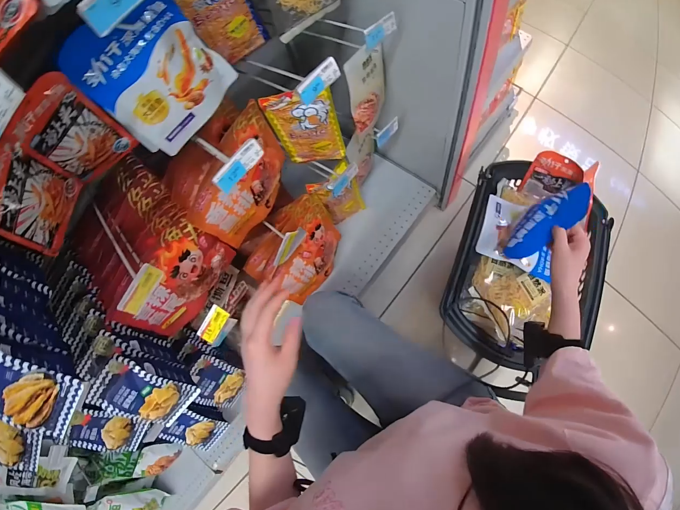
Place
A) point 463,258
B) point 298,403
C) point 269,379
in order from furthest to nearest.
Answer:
point 463,258 → point 298,403 → point 269,379

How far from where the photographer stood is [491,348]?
62.3 centimetres

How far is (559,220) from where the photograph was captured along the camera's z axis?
16.18 inches

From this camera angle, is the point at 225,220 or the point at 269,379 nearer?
the point at 269,379

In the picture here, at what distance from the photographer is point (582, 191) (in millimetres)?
385

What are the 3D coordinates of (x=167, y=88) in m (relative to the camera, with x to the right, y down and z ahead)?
(-0.249, -0.229, 0.381)

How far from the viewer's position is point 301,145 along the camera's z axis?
0.705 metres

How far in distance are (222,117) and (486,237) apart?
63.0 cm

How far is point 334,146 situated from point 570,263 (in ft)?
1.768

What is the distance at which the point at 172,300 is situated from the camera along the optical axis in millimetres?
590

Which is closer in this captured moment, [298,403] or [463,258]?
[298,403]

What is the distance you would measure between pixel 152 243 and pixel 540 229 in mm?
626

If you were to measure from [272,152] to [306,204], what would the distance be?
18.0 cm

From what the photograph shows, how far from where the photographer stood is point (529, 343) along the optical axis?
423 millimetres

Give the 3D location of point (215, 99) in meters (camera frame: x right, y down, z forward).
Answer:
(-0.199, -0.238, 0.453)

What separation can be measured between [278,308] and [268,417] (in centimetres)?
13.0

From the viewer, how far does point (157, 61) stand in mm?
350

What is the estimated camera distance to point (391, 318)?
1064 millimetres

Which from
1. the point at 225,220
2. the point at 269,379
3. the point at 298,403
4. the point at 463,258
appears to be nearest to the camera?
the point at 269,379

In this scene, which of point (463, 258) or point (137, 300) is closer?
point (137, 300)

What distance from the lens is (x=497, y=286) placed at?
689 mm

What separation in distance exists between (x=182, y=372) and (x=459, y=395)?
55.2cm

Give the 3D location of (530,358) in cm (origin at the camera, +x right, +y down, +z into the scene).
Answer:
(28.3, 16.0, 42.4)
